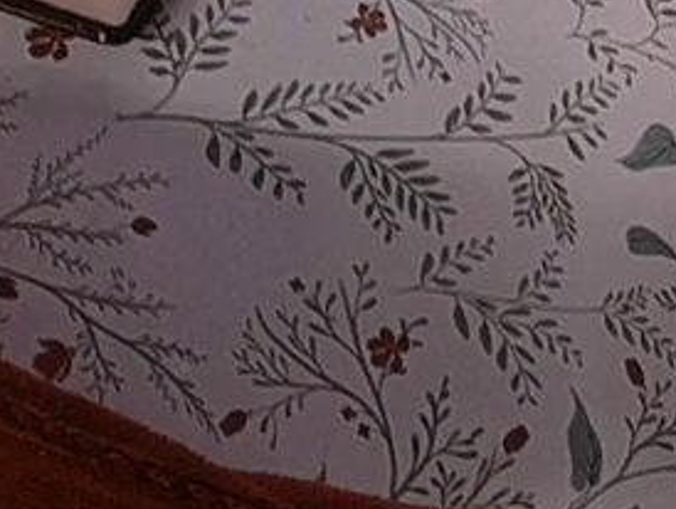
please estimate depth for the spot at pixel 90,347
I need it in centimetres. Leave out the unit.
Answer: 22.7
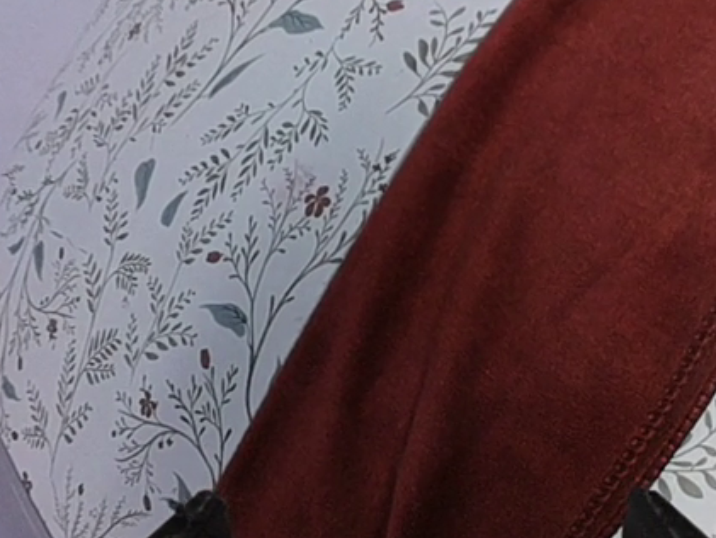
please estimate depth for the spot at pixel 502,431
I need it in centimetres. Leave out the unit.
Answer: 18.6
